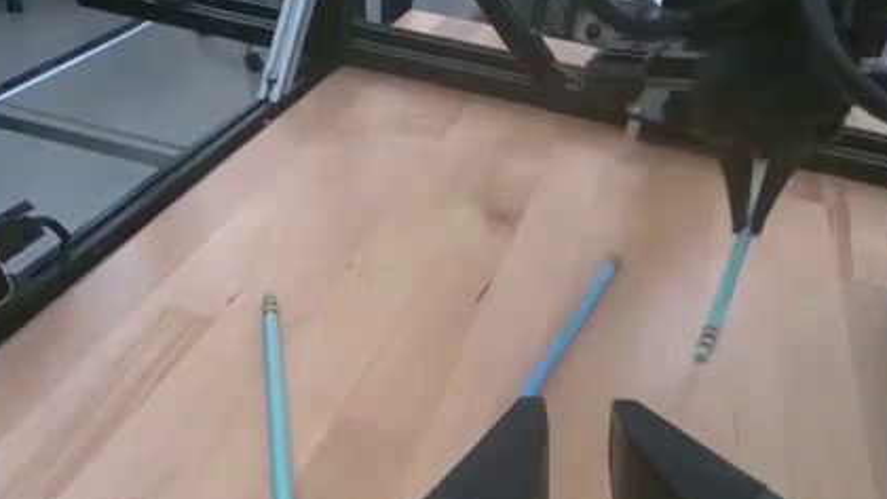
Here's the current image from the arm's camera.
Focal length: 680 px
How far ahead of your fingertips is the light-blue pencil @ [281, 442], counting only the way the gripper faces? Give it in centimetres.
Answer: about 19.5 cm
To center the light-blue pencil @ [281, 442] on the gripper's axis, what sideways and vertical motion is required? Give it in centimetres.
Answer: 12.3 cm to the left; 11.2 cm down
